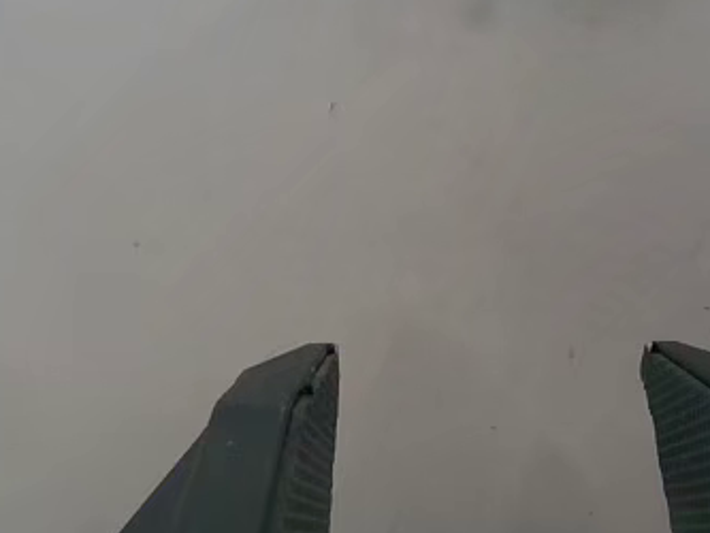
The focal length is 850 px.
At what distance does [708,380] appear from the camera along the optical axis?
0.08m

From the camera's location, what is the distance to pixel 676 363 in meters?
0.09

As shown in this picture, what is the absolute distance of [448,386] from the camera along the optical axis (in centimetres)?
11.6

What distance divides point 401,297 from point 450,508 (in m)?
0.04

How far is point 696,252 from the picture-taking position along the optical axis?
0.421 feet

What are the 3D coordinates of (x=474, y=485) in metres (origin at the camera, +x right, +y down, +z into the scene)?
(0.014, 0.026, 0.100)

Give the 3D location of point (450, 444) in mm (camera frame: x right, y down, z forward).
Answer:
(12, 23, 107)

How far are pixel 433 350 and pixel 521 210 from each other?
0.03m

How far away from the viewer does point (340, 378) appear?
0.12 metres

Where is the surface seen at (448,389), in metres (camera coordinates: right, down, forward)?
(0.013, 0.017, 0.115)

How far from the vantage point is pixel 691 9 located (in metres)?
0.16

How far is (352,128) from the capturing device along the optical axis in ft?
0.53

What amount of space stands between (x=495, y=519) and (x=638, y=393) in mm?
29

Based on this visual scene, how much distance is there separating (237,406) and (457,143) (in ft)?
0.29

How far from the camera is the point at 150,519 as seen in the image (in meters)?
0.07

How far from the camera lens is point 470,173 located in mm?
149
